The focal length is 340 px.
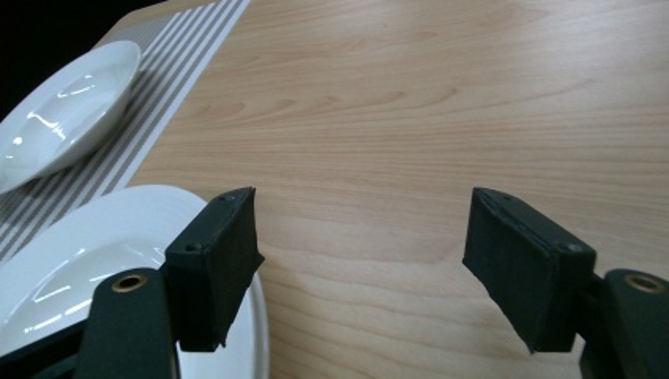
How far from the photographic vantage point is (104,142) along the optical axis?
0.34 m

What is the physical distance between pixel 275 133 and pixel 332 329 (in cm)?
14.5

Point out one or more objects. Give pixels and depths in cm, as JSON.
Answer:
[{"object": "deep plate", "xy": [62, 111], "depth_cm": 40.0}]

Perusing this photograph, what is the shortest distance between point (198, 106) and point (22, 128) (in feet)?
0.78

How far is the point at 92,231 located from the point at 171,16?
16.23 inches

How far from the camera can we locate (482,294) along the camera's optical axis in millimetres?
139

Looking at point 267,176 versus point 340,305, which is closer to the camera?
point 340,305

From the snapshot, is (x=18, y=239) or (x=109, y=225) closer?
(x=109, y=225)

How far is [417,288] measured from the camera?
0.15 m

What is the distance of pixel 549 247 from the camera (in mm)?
68

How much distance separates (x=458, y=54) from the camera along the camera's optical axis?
21.9cm

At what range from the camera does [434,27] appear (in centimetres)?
24.3

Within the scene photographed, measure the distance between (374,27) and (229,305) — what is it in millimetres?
253

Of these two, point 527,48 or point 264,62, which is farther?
point 264,62

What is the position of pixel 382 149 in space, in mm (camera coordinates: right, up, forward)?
(28, 23, 201)

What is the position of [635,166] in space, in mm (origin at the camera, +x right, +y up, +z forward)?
(126, 9, 143)

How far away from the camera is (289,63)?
292 millimetres

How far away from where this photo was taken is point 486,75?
201mm
